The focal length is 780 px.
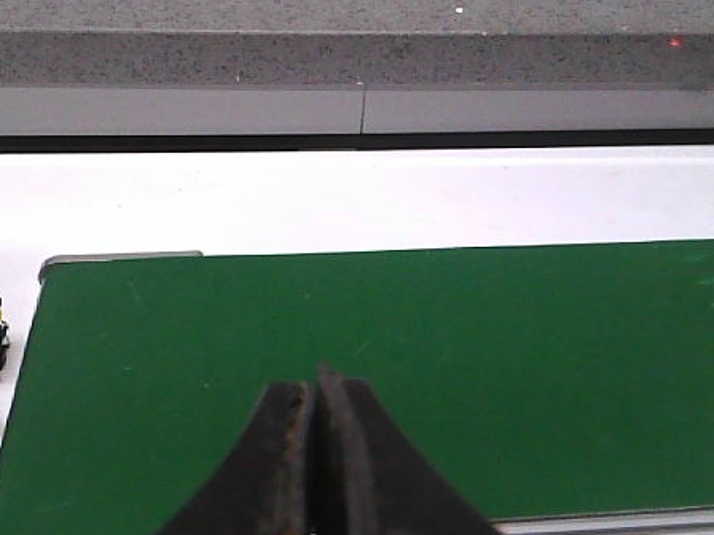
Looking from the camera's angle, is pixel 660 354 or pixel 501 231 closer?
pixel 660 354

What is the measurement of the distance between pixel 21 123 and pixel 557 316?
392 mm

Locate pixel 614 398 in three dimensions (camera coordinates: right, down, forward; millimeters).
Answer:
(108, 55, 339)

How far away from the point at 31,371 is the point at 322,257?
14.6 centimetres

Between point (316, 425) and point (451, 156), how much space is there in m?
0.48

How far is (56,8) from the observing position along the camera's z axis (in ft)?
1.67

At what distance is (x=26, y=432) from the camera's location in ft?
1.01

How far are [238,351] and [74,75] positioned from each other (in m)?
0.27

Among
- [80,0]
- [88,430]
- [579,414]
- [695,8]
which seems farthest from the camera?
[695,8]

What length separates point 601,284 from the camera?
0.39 metres

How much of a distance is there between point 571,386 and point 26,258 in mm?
327

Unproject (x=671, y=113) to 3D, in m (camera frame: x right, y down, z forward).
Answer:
(0.231, -0.114, 0.593)

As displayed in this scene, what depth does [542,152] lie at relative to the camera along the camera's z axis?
58.9 centimetres

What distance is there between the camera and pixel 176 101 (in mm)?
539

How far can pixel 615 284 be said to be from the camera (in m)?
0.39

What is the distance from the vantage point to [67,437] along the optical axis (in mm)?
308

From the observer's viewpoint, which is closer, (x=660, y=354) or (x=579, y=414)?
(x=579, y=414)

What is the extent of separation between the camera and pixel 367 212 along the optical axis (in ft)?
1.73

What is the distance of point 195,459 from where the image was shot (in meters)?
0.30

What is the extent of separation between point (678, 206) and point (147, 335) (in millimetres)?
380

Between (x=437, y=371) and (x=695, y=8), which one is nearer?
(x=437, y=371)

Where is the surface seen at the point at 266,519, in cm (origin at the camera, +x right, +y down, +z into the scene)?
(-0.8, 2.3, 7.3)

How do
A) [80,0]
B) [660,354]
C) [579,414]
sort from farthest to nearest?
[80,0]
[660,354]
[579,414]
